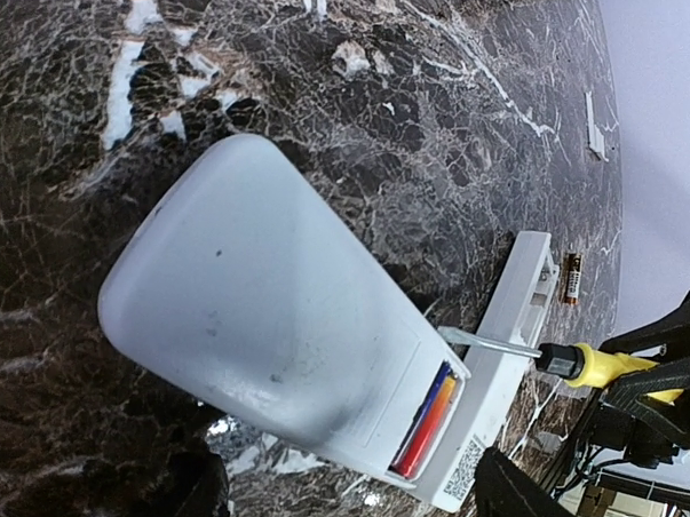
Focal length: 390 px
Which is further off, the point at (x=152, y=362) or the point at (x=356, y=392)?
The point at (x=356, y=392)

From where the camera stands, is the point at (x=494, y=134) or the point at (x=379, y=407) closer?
The point at (x=379, y=407)

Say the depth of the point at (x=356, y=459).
4 inches

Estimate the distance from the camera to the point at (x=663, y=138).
19 inches

